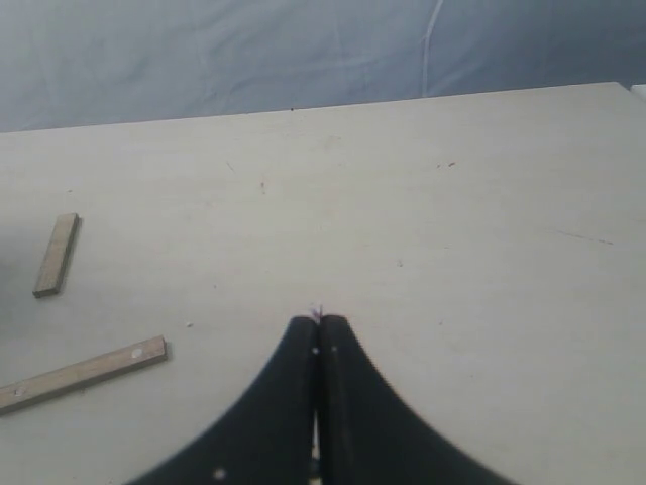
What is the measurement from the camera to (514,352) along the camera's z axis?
32.5 centimetres

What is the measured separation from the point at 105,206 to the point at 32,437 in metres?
0.254

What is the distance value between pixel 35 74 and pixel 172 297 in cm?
60.1

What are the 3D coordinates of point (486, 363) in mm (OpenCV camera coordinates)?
(105, 90, 319)

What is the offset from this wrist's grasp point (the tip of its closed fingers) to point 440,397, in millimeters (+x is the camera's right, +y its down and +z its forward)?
(72, 74, 182)

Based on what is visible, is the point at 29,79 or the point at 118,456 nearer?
the point at 118,456

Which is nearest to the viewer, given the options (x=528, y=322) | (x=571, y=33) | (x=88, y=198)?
(x=528, y=322)

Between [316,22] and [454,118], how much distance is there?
11.90 inches

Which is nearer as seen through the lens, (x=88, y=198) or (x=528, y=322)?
(x=528, y=322)

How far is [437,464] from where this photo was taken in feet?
0.204

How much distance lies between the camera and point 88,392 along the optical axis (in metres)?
0.325

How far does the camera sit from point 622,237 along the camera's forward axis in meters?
0.408

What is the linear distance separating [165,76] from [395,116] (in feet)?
1.321

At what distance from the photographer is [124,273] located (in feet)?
1.374

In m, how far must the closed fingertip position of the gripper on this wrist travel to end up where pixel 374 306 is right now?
0.251

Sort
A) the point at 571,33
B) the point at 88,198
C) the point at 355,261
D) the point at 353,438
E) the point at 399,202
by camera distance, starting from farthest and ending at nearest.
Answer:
the point at 571,33 → the point at 88,198 → the point at 399,202 → the point at 355,261 → the point at 353,438

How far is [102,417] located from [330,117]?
44.2 cm

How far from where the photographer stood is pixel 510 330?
13.34 inches

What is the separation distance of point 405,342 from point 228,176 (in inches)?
11.27

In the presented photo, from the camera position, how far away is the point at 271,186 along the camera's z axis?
514mm

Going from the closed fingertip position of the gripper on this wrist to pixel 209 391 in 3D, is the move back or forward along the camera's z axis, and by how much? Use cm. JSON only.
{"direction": "forward", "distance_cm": 19.9}

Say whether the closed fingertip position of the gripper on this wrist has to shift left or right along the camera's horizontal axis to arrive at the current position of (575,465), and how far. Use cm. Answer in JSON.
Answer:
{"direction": "right", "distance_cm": 13.4}

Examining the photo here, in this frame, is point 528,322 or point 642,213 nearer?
point 528,322

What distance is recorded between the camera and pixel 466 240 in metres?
0.419

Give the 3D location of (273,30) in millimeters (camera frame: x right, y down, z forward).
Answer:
(-76, -299, 781)

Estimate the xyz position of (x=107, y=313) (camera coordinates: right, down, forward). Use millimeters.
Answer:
(-163, 70, 382)

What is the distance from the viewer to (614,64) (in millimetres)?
814
